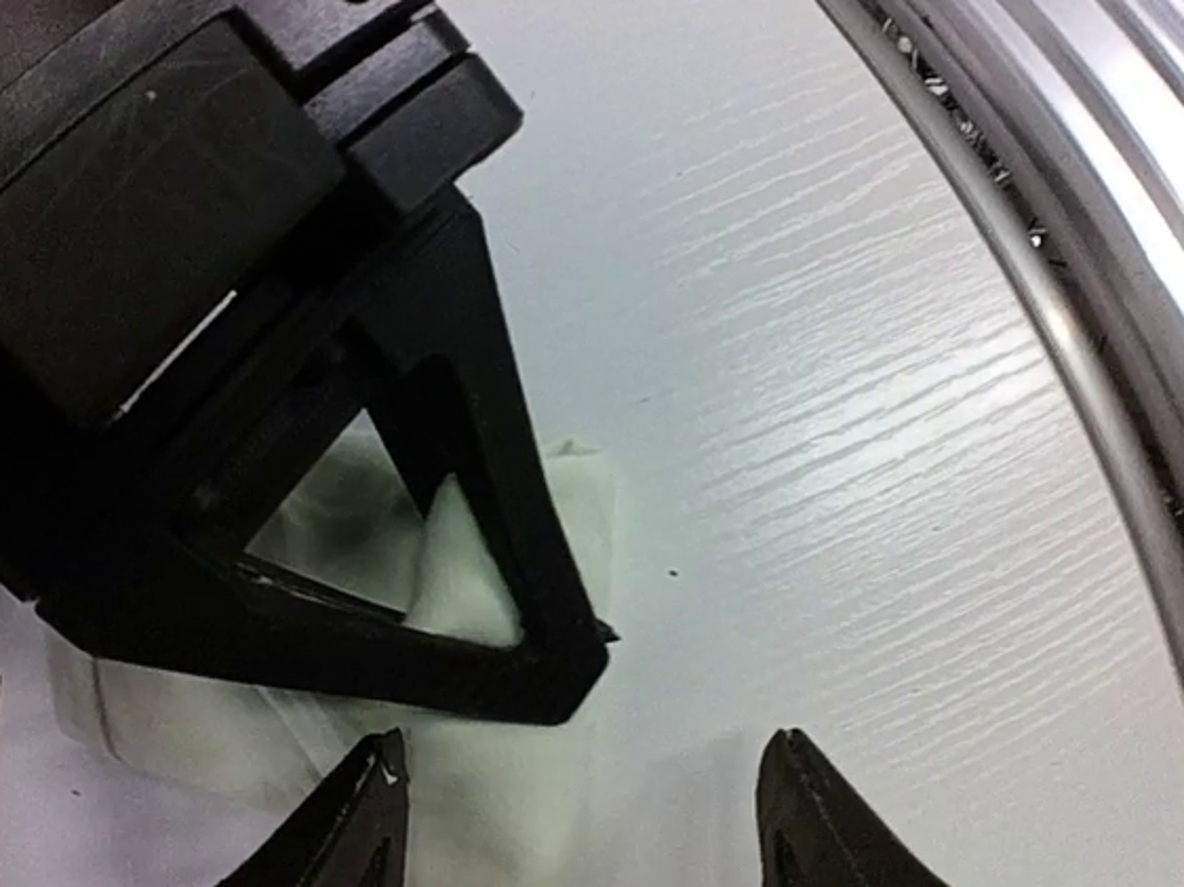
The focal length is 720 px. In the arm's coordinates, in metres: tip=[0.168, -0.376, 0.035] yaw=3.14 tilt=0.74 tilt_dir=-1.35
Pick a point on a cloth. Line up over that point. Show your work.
Cloth: at (500, 789)
Spot straight below the gripper: (617, 733)
Offset right in the image ~ -0.019 m
Offset up in the image ~ -0.009 m
Image right, in the arm's axes = (cos(yaw), sin(yaw)) = (cos(3.14), sin(3.14)) = (-1.000, 0.002)
Image up, in the arm's axes = (-sin(yaw), cos(yaw)) = (-0.002, -1.000)
Move = offset right * image right + offset up * image up = -0.019 * (-1.000, 0.002) + (-0.009) * (-0.002, -1.000) = (0.019, 0.009) m
New position = tip + move = (0.168, -0.376) + (0.019, 0.009) = (0.187, -0.367) m
Distance to move = sqrt(0.019**2 + 0.009**2) = 0.021 m
Lined up to begin with (within 0.02 m)? 0.021 >= 0.02, so no
